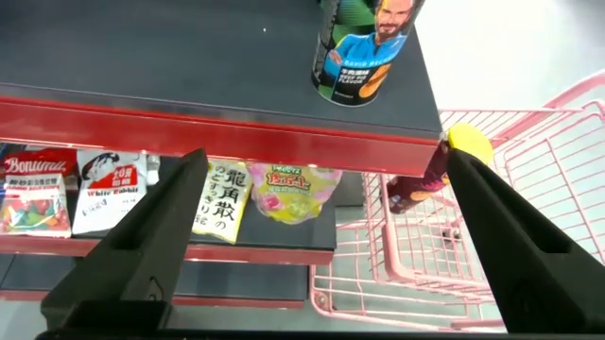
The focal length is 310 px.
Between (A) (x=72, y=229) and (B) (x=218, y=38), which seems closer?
(B) (x=218, y=38)

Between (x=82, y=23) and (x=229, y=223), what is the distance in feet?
1.376

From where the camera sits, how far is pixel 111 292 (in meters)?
0.066

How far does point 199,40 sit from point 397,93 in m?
0.192

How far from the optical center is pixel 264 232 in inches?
25.36

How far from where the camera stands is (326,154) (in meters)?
0.278

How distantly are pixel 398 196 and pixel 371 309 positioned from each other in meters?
0.694

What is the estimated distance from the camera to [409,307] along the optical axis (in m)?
1.128

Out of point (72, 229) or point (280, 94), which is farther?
point (72, 229)

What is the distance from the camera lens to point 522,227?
90 mm

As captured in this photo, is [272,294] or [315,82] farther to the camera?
[272,294]

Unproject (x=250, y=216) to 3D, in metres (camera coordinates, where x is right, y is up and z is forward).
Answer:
(-0.107, -0.095, 0.652)

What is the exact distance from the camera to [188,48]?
285 millimetres

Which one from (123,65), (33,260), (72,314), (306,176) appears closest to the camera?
(72,314)

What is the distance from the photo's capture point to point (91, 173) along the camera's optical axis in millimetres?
602

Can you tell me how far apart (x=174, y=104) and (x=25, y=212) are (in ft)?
1.784

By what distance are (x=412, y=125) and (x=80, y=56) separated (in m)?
0.291

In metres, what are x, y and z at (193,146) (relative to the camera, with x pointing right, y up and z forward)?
(-0.092, 0.021, 0.265)

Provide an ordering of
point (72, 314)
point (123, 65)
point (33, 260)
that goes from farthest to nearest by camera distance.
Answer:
1. point (33, 260)
2. point (123, 65)
3. point (72, 314)

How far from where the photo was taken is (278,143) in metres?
0.269

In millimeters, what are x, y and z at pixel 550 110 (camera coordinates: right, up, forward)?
(495, 123, 616)

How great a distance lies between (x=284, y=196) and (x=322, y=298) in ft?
1.791

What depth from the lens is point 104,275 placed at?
0.069m
